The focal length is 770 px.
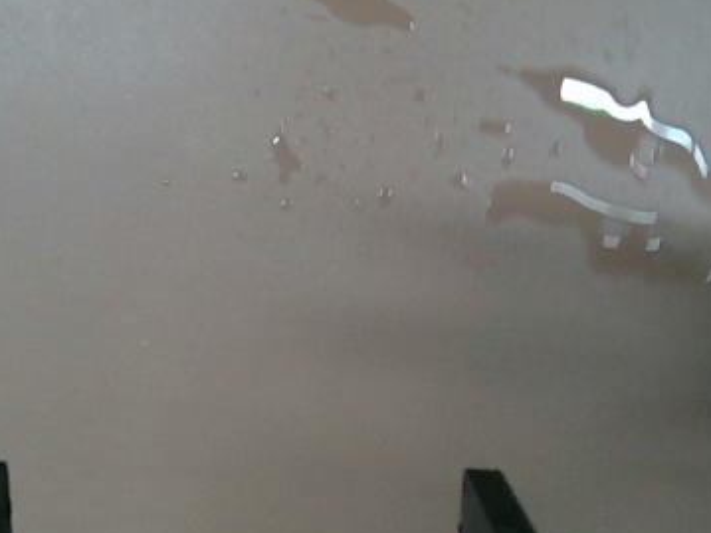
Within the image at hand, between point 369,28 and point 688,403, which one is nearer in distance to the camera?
point 369,28

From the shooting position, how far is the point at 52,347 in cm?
61.2

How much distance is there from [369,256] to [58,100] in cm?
27.4

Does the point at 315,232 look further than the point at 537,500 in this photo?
No

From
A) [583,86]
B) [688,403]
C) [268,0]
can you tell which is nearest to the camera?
[268,0]

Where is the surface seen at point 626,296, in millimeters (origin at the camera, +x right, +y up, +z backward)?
(221, -23, -653)

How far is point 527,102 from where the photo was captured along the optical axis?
2.000 ft

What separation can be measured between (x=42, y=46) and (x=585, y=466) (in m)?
0.563

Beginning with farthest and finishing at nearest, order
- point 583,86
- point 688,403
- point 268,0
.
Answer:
point 688,403 → point 583,86 → point 268,0

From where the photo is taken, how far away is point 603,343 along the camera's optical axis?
661 millimetres

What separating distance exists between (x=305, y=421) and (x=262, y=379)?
0.052 m

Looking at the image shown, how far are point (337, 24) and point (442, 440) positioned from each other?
0.353m

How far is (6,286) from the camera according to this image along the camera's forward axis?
0.597 metres

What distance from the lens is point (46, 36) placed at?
1.833ft

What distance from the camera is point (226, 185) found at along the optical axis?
599 millimetres

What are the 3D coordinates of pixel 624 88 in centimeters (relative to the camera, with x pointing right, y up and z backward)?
(21.1, 14.1, -61.5)

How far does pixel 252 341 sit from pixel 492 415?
0.211 metres

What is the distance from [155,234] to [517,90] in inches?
12.11

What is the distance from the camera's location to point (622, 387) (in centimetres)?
67.1

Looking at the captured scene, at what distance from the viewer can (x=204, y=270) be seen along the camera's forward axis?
2.007 ft

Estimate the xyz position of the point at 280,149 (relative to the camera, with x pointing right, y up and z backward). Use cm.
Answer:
(-6.0, 9.2, -59.7)

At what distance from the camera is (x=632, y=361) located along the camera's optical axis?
66.7 centimetres

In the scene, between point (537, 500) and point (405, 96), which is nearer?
point (405, 96)
